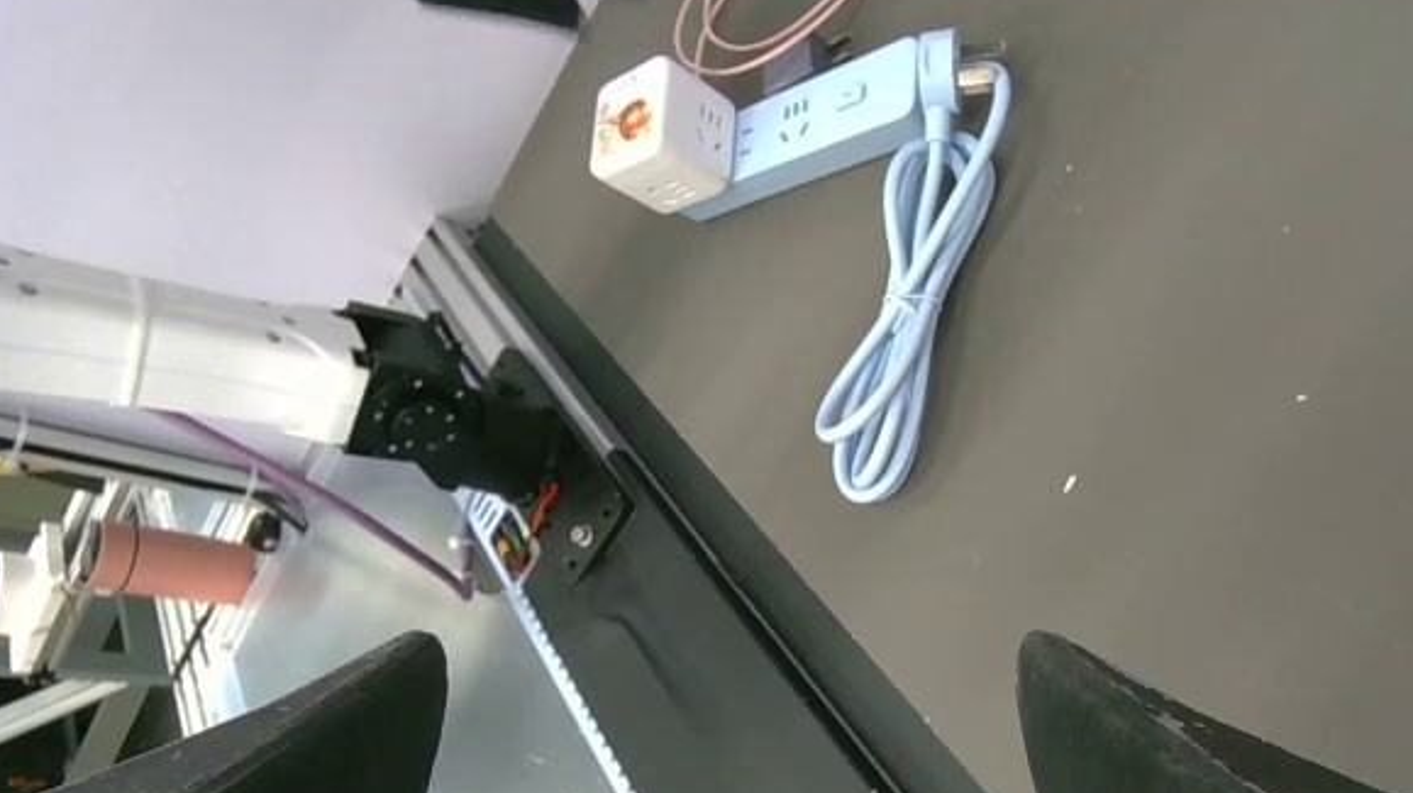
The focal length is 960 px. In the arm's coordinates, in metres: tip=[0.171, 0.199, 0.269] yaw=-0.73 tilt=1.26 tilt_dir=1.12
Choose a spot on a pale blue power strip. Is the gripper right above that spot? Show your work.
Pale blue power strip: pixel (848, 115)
Where the gripper would land: (1207, 734)
Offset right in the picture ≈ -0.123 m
Offset up in the picture ≈ 0.306 m
Picture right, in the arm's axes = (cos(yaw), sin(yaw)) = (cos(-0.73), sin(-0.73)) = (0.745, -0.667)
Picture up, in the arm's axes = (-sin(yaw), cos(yaw)) = (0.667, 0.745)
Move = offset right × picture right + offset up × picture up = -0.123 × (0.745, -0.667) + 0.306 × (0.667, 0.745) = (0.112, 0.310) m
Goal = tip + move = (0.171, 0.199) + (0.112, 0.310) = (0.283, 0.509) m
Distance to move = √(0.112² + 0.310²) = 0.330 m
Lined up (within 0.02 m)? 0.330 ≥ 0.02, so no
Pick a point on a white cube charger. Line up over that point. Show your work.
White cube charger: pixel (665, 128)
Where the gripper would land: (1207, 734)
Offset right in the picture ≈ -0.199 m
Offset up in the picture ≈ 0.306 m
Picture right, in the arm's axes = (cos(yaw), sin(yaw)) = (cos(-0.73), sin(-0.73)) = (0.745, -0.667)
Picture up, in the arm's axes = (-sin(yaw), cos(yaw)) = (0.667, 0.745)
Move = offset right × picture right + offset up × picture up = -0.199 × (0.745, -0.667) + 0.306 × (0.667, 0.745) = (0.056, 0.361) m
Goal = tip + move = (0.171, 0.199) + (0.056, 0.361) = (0.227, 0.560) m
Distance to move = √(0.056² + 0.361²) = 0.365 m
Lined up before the move (within 0.02 m)? 0.365 ≥ 0.02, so no
